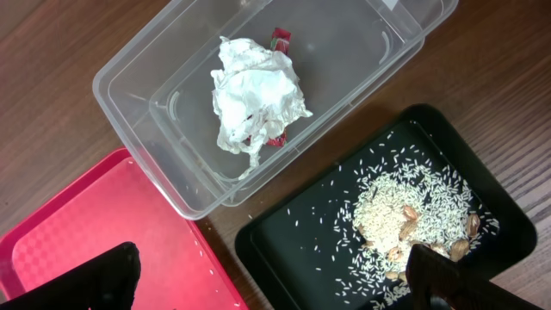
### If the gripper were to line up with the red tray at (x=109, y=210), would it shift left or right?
Left

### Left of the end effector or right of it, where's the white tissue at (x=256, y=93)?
Left

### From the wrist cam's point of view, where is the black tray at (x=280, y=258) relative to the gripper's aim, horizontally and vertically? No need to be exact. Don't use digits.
Right by one centimetre, down by nineteen centimetres

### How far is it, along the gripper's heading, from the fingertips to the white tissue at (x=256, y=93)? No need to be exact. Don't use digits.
Twenty-four centimetres

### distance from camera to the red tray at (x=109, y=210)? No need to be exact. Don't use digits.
Thirty-nine centimetres

